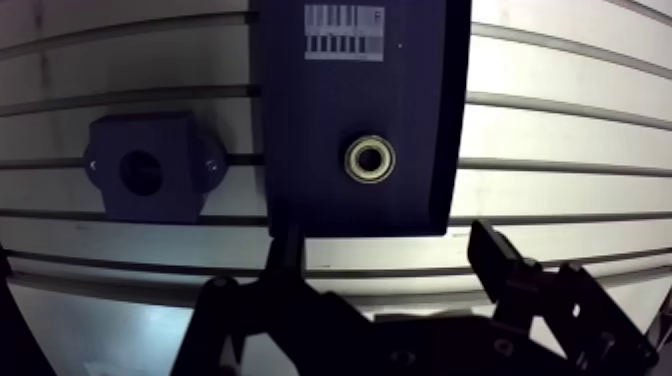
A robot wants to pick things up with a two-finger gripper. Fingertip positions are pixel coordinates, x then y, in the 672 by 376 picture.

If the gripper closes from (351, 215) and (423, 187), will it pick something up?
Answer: No

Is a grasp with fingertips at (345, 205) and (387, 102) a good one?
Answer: Yes

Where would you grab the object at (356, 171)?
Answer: [[331, 172], [405, 140]]

